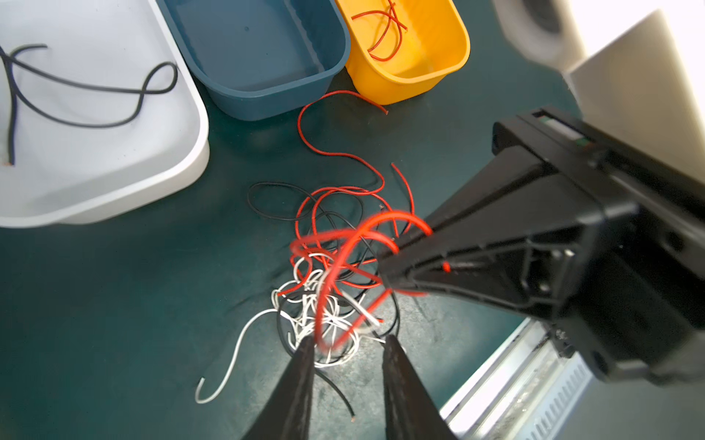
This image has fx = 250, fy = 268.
If one sentence says the white tray at [84, 175] is not left of centre and another says the white tray at [84, 175] is not right of centre, which sentence is wrong, the second or the first?
Answer: The first.
Which direction of camera yaw, left or right, would take the white tray at [84, 175] farther from the middle of the image?
Answer: Right.
